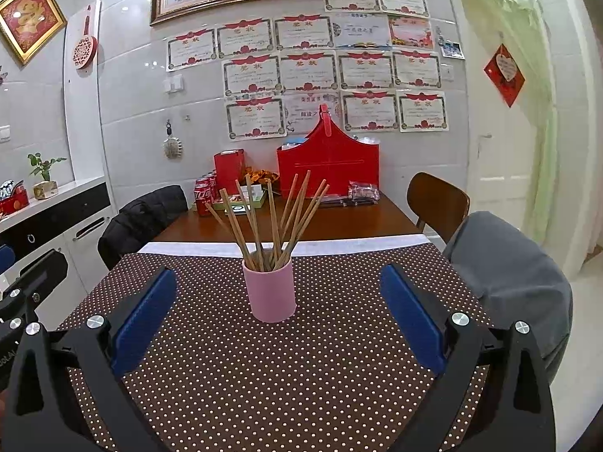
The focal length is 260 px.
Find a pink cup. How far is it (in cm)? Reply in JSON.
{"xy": [271, 291], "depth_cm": 38.0}
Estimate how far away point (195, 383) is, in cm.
27.5
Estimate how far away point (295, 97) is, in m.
1.11
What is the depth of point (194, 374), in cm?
29.3
